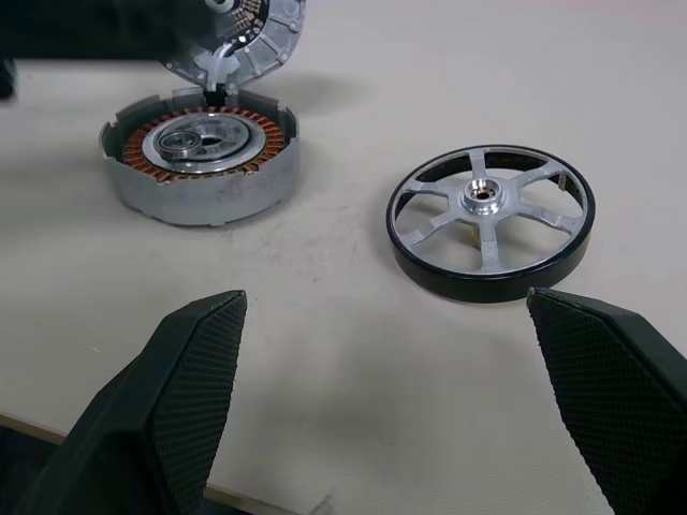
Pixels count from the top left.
Input: Length of the straight line joining point (272, 119) and the housing at pixel (201, 156)? Report lengths in inches. Leave out the unit.
Output: 2.1
Input: For my depth test, please say which of point (133, 181) and point (272, 119) is the farther object.
Output: point (272, 119)
Input: the rotor at pixel (492, 221) further from lens than the housing at pixel (201, 156)
Output: nope
Input: From the camera, how far is point (310, 258)? Report lengths in inches. Leave out the unit.
Output: 7.3
Input: Taking point (184, 339) as the reference, how far behind it is point (312, 162) in depth? Report lengths in inches. Leave out the unit.
Output: 6.7
Input: Please tell me the depth of point (453, 477) as seen from the camera. Report lengths in inches. Leave out the unit.
Output: 4.8
